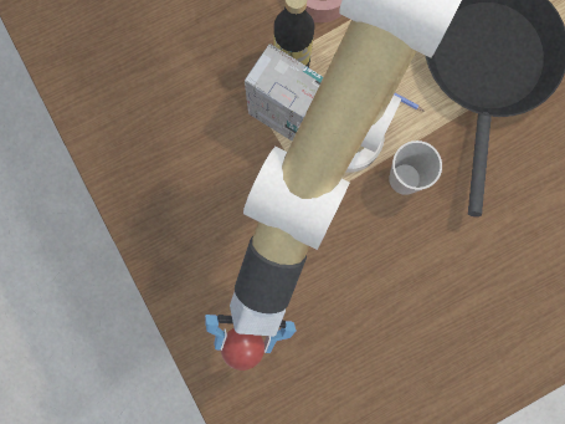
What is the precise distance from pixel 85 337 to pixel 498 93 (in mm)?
1128

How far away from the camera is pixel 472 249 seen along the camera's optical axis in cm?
114.4

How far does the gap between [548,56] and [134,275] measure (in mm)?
769

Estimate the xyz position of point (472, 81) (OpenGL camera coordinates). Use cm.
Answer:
(31.8, 21.8, -118.3)

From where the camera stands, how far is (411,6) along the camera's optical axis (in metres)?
0.597

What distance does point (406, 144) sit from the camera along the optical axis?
3.487 feet

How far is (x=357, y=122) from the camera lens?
0.691 m

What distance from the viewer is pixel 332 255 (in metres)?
1.140

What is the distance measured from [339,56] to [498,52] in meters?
0.620

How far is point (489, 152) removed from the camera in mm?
1169

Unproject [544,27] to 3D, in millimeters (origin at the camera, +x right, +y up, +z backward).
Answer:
(439, 308, -1185)

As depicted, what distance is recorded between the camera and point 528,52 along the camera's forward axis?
3.911 feet

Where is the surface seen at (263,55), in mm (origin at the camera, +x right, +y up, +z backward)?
(-26, 222, -1020)

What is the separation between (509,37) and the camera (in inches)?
47.08

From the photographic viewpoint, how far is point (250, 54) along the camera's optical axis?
1.191m
